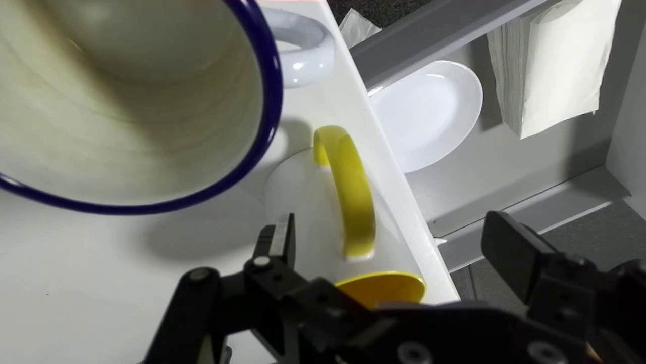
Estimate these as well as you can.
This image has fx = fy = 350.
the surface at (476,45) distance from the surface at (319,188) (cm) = 35.0
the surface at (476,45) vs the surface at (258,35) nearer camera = surface at (258,35)
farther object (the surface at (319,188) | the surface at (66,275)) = surface at (66,275)
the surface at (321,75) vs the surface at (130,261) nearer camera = surface at (321,75)
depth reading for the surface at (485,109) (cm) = 51.5
